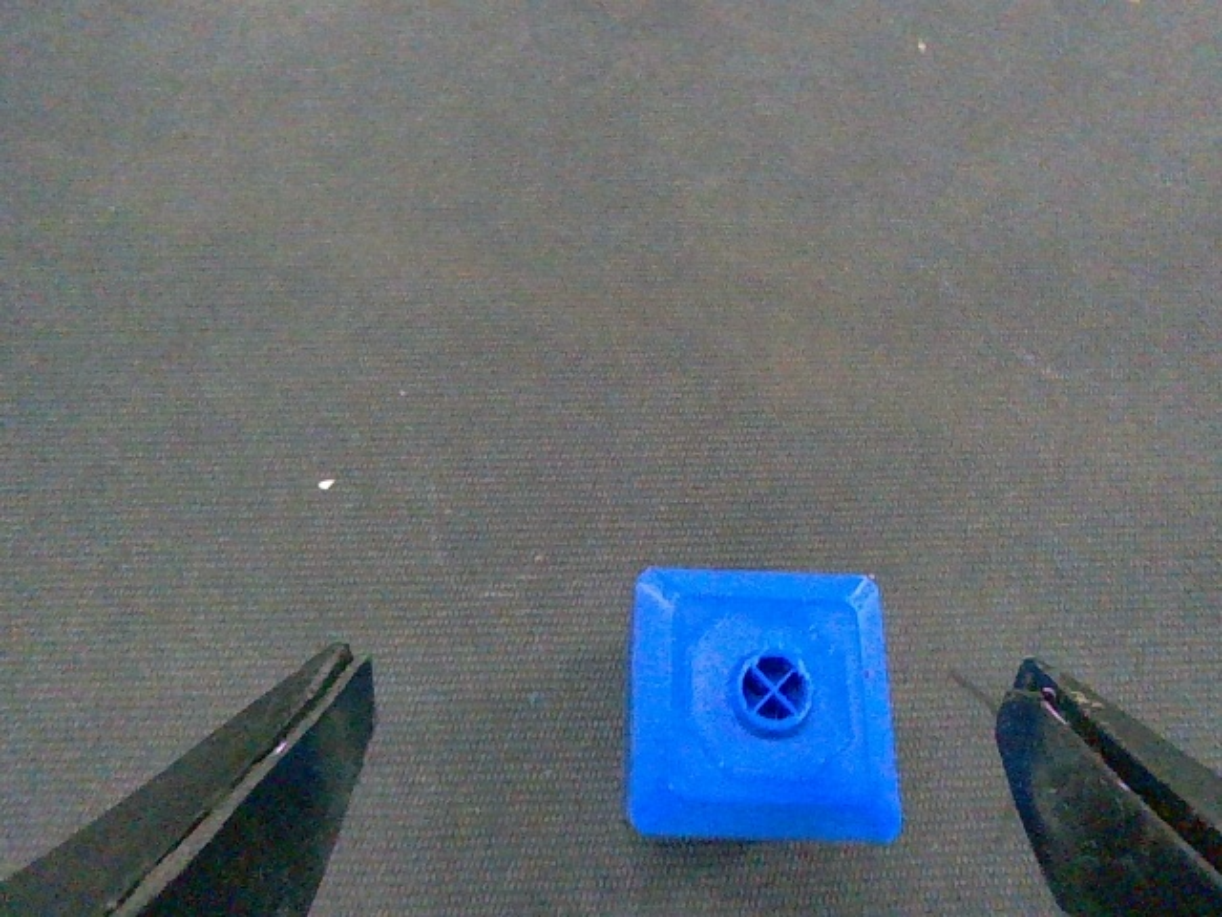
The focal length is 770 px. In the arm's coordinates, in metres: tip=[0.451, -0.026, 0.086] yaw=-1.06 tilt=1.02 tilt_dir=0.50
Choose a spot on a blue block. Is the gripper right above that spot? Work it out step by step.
Blue block: at (764, 705)
Spot straight below the gripper: (678, 703)
Gap right in the image ≈ 0.014 m
Gap up in the image ≈ -0.001 m
Image right, in the arm's axes = (cos(yaw), sin(yaw)) = (cos(-1.06), sin(-1.06)) = (0.489, -0.872)
Image up, in the arm's axes = (-sin(yaw), cos(yaw)) = (0.872, 0.489)
Move = gap right × image right + gap up × image up = 0.014 × (0.489, -0.872) + (-0.001) × (0.872, 0.489) = (0.006, -0.013) m
Goal = tip + move = (0.451, -0.026) + (0.006, -0.013) = (0.457, -0.039) m
Distance to move = √(0.006² + (-0.013)²) = 0.014 m
Lined up (within 0.02 m)? 0.014 < 0.02, so yes
